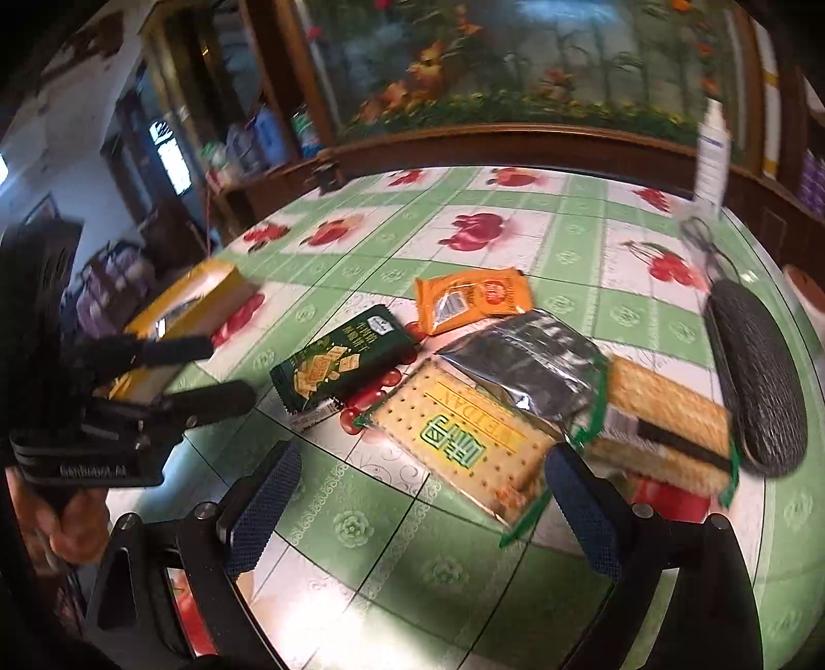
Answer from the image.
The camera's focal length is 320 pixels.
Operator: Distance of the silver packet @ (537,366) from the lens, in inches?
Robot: 6.3 inches
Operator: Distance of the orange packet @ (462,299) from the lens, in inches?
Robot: 8.6 inches
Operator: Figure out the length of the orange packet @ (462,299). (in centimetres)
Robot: 8.2 centimetres
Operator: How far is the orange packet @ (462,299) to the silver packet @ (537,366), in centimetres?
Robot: 8.0 centimetres
